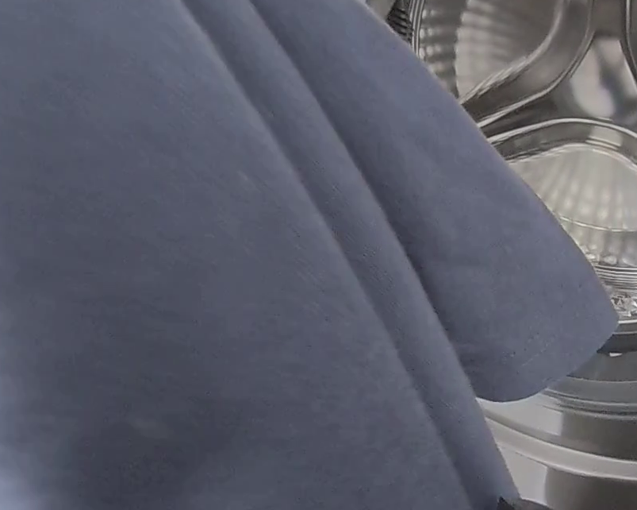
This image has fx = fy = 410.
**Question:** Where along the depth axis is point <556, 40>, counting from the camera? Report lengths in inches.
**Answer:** Roughly 15.5 in.

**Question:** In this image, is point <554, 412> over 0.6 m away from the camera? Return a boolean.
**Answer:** false

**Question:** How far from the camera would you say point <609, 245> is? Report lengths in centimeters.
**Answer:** 43.7 cm, roughly.

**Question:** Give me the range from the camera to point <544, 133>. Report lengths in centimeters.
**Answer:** Its depth is about 46.1 cm.

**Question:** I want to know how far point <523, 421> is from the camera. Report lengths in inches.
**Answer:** 11.5 in or so.

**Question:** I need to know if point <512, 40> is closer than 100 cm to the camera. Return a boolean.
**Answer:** true

